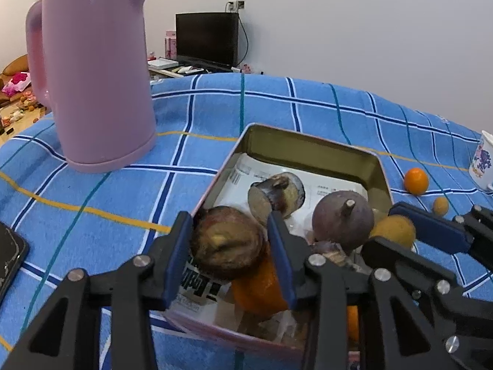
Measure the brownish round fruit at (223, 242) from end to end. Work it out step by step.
Physical size: about 3.5 cm
Edge pixels: (195, 227), (258, 261)
Apparent size = sqrt((258 - 195)^2 + (261 - 227)^2) = 72 px
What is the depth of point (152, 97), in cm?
34.6
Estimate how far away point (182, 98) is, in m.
0.33
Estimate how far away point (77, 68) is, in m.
0.17
